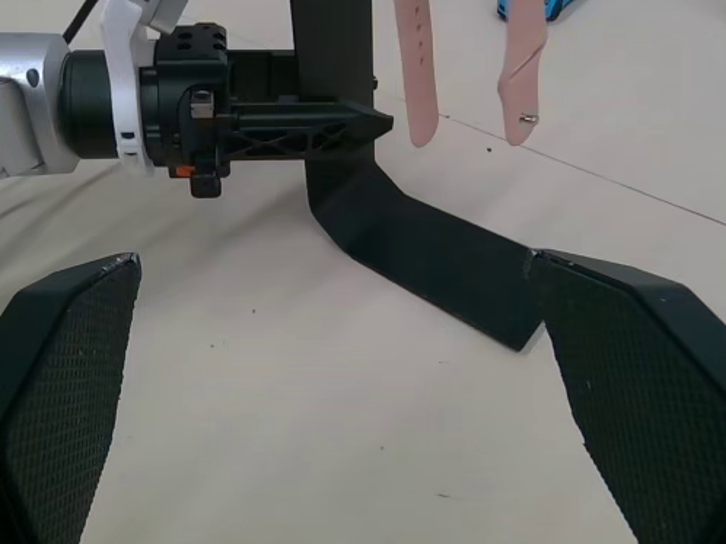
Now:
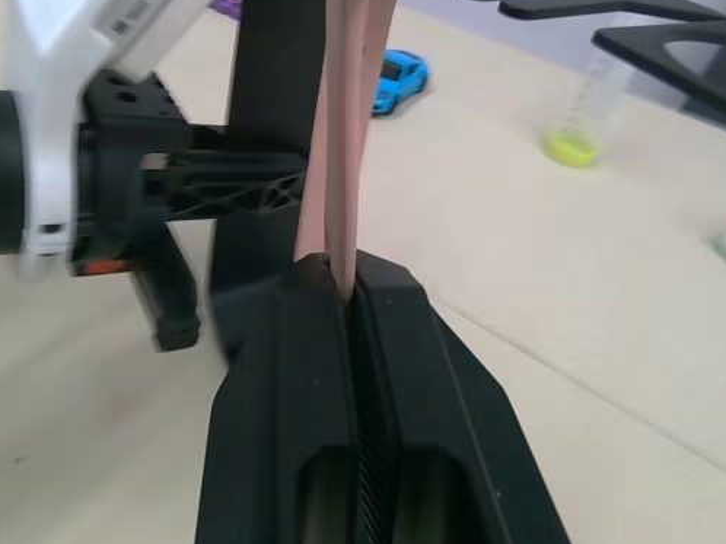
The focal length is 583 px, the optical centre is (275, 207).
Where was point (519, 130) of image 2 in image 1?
[712, 9]
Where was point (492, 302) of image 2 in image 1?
[664, 178]
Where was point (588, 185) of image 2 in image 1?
out of view
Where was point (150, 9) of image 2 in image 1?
moved
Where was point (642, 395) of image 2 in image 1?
out of view
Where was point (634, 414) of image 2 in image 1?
out of view
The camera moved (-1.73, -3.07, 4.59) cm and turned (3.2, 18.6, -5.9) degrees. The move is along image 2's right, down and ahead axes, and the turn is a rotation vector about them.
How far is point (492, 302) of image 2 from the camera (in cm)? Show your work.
Match in image 1: (664, 178)
Lens distortion: small
Without the rotation = (664, 178) rotated by (-3.2, -18.6, 5.9) degrees = (432, 238)
Parallax in y = 238 - 302 = -64 px
Pixels from centre = 238 - 207 = 31 px
Depth = (focal length · move down - pixels from centre · move ahead) / parallax = (583 · (-3.07) - 31 · 4.59) / (-64) = (-1789.81 - 142.29) / (-64) = -1932.1 / (-64) = 30.2 cm
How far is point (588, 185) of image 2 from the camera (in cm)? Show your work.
Match in image 1: out of view, so can't triangulate
Estimated depth ≈ 41.1 cm
